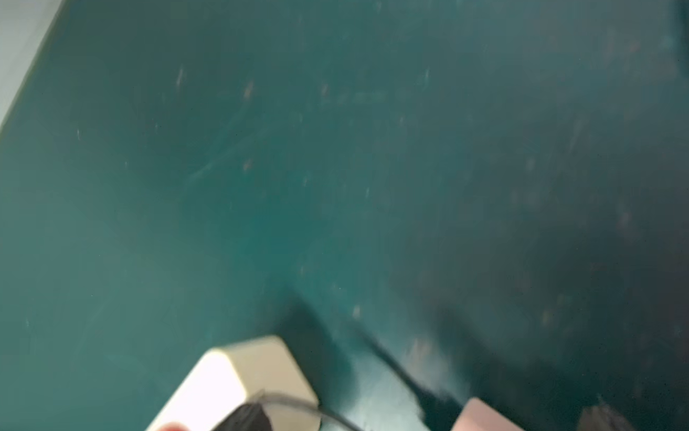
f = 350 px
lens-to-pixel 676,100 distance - 101 mm
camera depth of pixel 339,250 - 165 mm
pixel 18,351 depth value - 298 mm
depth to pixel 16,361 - 296 mm
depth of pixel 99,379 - 242 mm
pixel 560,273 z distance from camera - 112 mm
